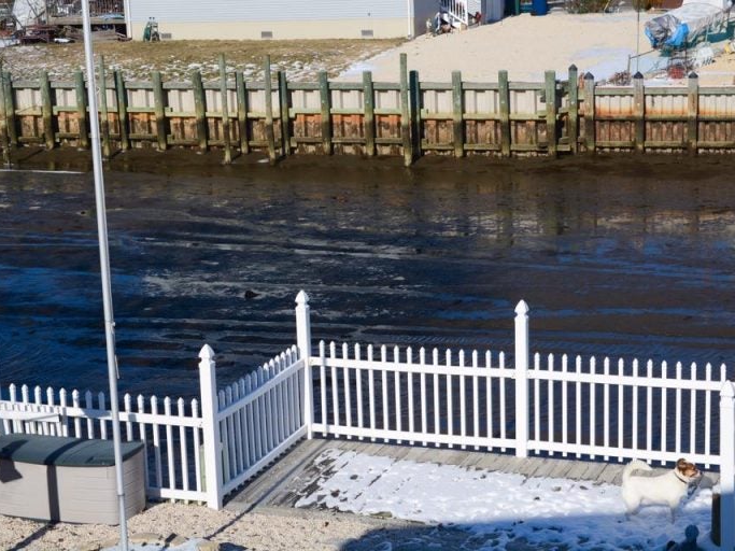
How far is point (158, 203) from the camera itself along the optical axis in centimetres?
3258

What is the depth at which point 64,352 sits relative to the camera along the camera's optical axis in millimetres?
20144

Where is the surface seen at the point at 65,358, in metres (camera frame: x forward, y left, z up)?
(19.78, 4.33, -1.19)

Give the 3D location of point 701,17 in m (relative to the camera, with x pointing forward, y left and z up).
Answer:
(40.96, -9.91, 7.66)

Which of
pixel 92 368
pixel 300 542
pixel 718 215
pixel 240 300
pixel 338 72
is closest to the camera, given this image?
pixel 300 542

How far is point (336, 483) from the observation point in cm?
1287

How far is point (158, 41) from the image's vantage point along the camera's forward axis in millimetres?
52722

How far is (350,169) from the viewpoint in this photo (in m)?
35.2

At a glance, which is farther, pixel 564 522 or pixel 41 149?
pixel 41 149

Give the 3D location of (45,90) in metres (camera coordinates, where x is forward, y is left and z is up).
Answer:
(38.60, 8.99, 5.16)

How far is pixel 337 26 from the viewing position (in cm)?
5091

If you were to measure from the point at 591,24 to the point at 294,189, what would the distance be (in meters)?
19.6

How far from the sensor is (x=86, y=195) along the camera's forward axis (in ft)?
112

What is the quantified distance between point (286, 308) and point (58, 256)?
670cm

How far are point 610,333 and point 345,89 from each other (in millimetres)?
16734

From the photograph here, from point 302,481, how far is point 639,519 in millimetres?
3176

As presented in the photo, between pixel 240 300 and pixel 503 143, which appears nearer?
pixel 240 300

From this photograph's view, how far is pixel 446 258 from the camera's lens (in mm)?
25588

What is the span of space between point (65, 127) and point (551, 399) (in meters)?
29.0

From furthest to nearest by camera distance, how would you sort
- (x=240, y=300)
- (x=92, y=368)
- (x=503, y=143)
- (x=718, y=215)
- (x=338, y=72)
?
(x=338, y=72), (x=503, y=143), (x=718, y=215), (x=240, y=300), (x=92, y=368)

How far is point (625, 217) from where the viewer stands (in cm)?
2873

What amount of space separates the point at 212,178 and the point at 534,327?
16648mm
